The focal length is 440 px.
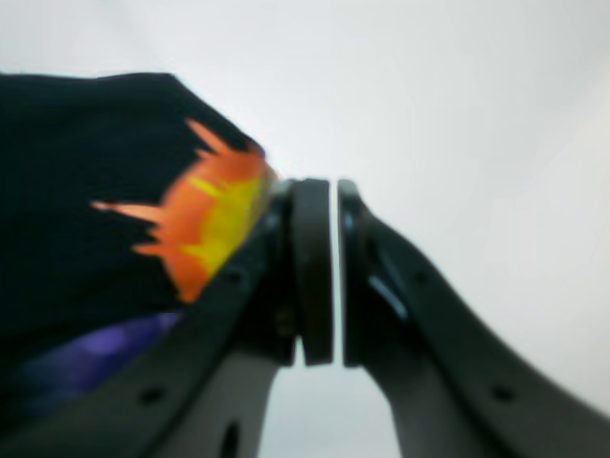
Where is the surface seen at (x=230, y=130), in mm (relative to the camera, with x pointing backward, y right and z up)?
(-203, -33, 44)

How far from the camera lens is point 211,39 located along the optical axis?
0.298 metres

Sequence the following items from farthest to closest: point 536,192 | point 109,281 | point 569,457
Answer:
1. point 536,192
2. point 109,281
3. point 569,457

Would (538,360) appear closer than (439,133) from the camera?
Yes

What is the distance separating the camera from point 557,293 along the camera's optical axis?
0.681ft

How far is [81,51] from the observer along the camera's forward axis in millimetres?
301

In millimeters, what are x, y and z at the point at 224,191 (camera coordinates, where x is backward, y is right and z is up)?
(-192, -34, 16)

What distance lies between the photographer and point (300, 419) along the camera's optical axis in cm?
19.3

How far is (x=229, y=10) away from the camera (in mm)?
308

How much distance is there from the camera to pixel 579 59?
268 millimetres

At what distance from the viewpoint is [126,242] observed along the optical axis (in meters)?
0.182

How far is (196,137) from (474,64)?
181mm

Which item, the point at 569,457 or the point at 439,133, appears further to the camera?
the point at 439,133

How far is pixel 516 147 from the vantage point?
0.803 feet

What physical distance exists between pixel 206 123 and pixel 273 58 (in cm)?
10.7

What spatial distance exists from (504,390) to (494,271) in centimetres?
17.3

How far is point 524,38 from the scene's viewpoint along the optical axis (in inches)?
10.96

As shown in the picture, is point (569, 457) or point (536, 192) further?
point (536, 192)

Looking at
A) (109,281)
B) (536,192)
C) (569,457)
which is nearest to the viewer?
(569,457)

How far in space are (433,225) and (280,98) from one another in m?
0.120

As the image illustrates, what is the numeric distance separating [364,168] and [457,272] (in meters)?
0.076

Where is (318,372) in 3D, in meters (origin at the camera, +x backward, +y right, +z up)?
(-0.201, 0.007, -0.066)

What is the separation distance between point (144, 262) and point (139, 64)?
0.554 ft
